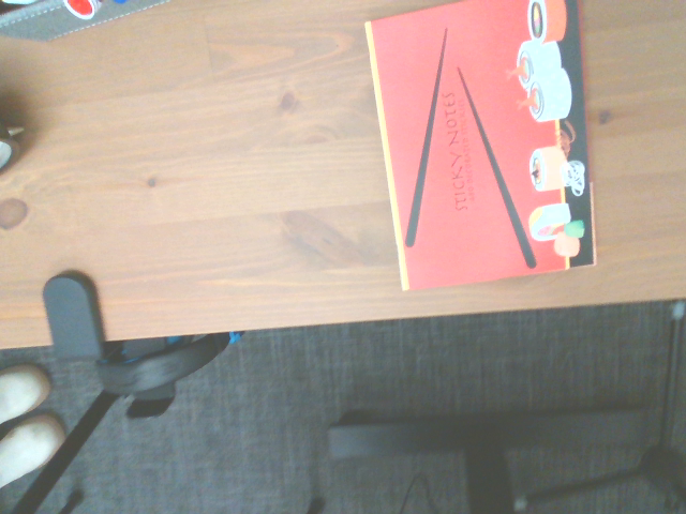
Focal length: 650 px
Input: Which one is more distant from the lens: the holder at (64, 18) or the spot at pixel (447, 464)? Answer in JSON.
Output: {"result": "spot at pixel (447, 464)"}
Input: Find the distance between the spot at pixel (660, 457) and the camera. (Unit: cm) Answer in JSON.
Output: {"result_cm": 119.8}
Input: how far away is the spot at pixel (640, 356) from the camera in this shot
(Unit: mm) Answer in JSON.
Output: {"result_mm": 1233}
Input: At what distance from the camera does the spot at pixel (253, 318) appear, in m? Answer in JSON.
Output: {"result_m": 0.485}
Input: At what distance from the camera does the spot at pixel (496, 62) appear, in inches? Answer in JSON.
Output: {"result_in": 16.5}
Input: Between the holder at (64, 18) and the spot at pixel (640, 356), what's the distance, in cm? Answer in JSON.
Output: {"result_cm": 115.2}
